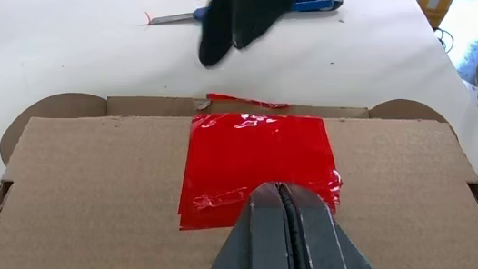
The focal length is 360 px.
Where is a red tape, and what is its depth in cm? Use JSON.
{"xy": [258, 164], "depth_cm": 11.3}
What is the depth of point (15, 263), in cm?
9.2
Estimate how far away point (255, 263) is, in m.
0.061
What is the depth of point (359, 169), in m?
0.118
